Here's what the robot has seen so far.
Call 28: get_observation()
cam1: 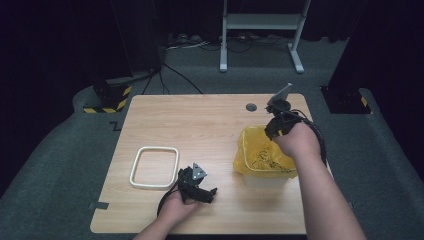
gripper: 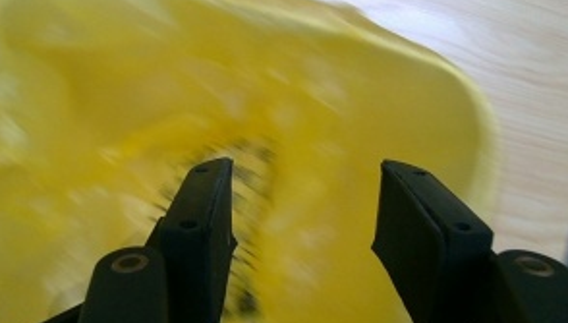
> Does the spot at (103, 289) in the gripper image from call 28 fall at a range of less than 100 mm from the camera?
yes
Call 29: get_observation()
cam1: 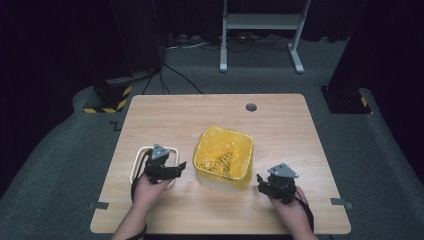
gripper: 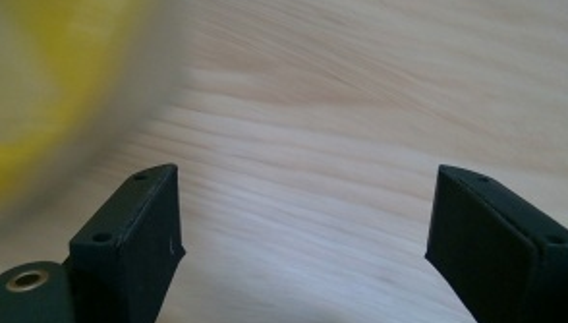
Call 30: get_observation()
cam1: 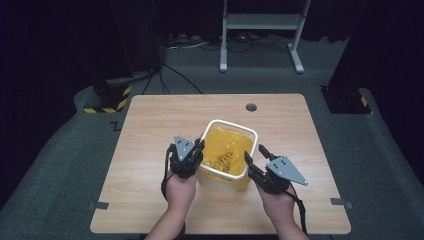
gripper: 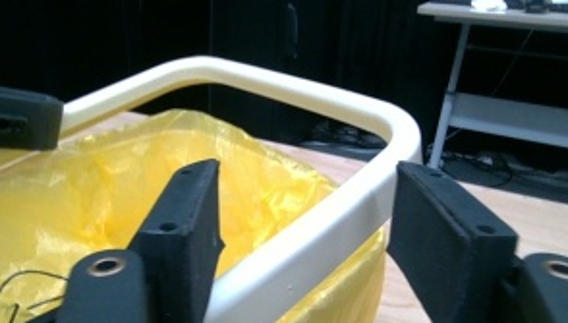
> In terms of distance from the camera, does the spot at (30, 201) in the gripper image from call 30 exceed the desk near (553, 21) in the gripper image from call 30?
no
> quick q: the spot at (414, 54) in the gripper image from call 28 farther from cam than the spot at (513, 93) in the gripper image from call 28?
no
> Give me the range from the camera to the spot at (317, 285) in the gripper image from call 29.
Somewhere near 134 mm.
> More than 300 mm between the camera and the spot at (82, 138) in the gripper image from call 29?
no
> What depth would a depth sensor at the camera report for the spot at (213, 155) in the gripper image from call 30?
The depth is 234 mm.
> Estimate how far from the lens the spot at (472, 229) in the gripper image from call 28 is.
Estimated at 73 mm.
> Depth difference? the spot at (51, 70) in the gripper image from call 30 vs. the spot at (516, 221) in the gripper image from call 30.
Approximately 898 mm.
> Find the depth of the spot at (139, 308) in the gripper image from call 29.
Its depth is about 70 mm.
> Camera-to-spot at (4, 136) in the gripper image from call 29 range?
About 147 mm.
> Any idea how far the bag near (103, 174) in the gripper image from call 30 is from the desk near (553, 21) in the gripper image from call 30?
Straight line: 1382 mm.
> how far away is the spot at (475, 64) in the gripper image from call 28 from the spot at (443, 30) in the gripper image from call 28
Somewhere around 32 mm.
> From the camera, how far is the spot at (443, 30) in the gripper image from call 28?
Somewhere near 279 mm.
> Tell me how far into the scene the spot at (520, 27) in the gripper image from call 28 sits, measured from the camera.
Looks like 286 mm.
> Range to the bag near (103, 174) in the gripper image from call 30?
Its depth is about 236 mm.
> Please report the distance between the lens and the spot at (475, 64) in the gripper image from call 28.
Its depth is about 284 mm.
